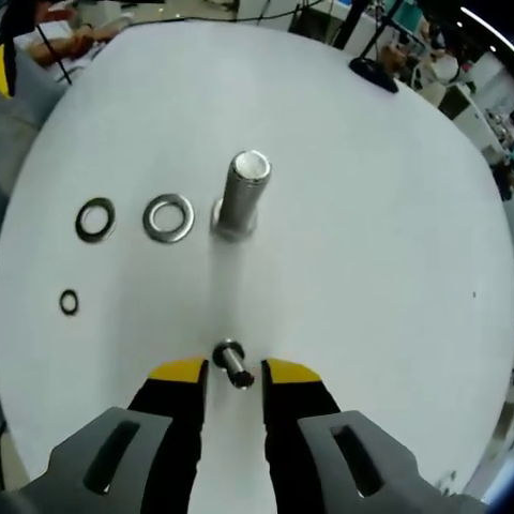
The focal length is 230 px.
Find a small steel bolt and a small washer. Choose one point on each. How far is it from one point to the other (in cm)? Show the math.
Small steel bolt: pixel (233, 216), depth ≈ 12.8 cm
Small washer: pixel (165, 236), depth ≈ 14.6 cm
Difference in the image plane ≈ 4.6 cm
Depth difference = 14.6 - 12.8 = 1.8 cm
Distance = √(difference in the image plane² + depth difference²) = √(4.6² + 1.8²) = 4.9 cm
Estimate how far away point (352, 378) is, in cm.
13.9
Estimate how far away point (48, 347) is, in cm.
12.1
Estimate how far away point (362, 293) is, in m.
0.153
